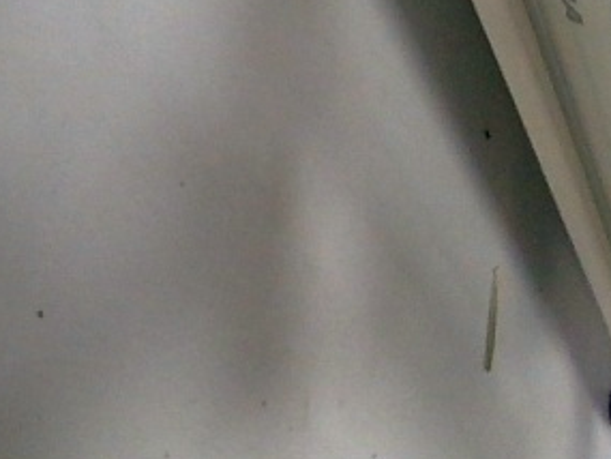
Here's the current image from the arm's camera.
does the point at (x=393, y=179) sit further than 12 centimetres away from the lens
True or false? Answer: true
